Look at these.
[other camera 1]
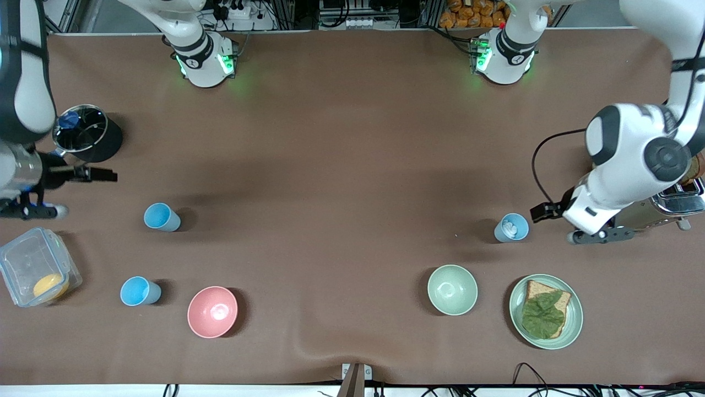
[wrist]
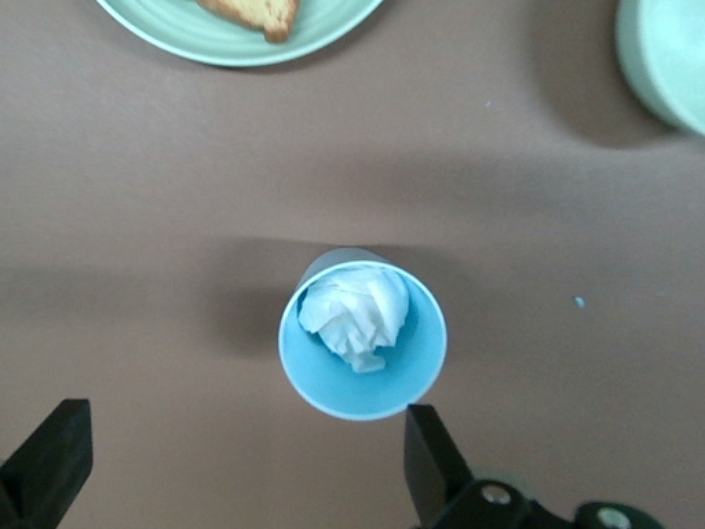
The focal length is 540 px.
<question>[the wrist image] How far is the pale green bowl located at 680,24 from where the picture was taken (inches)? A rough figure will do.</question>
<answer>11 inches.</answer>
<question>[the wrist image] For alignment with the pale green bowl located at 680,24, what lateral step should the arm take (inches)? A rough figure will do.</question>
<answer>9 inches right.</answer>
